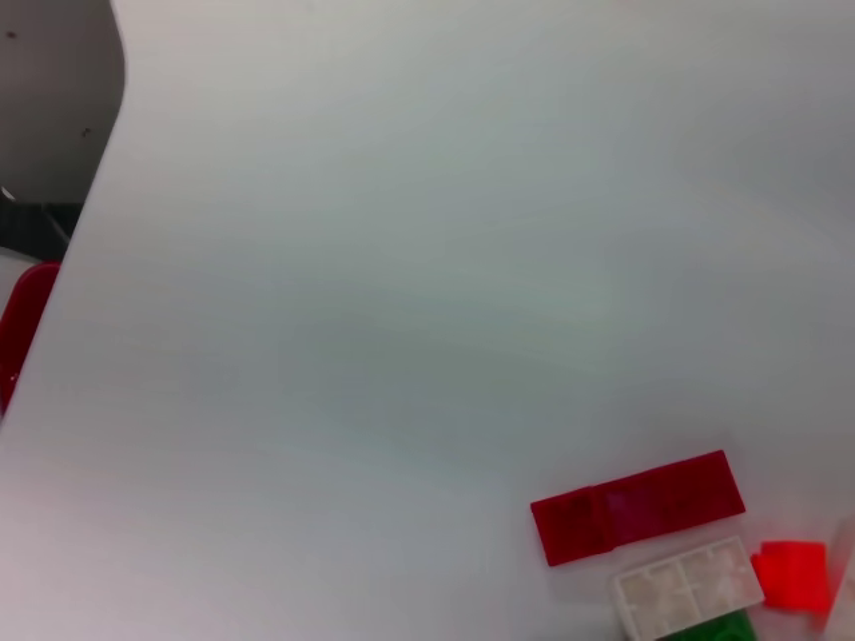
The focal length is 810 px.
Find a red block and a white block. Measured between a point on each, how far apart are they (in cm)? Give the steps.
Red block: at (639, 504), depth ≈ 19.9 cm
White block: at (688, 593), depth ≈ 19.2 cm
Offset across the image ≈ 2.2 cm
Depth offset = 19.9 - 19.2 = 0.7 cm
Straight-line distance = √(offset across the image² + depth offset²) = √(2.2² + 0.7²) = 2.3 cm
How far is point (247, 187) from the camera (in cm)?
22.9
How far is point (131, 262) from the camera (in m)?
0.224
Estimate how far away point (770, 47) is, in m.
0.240
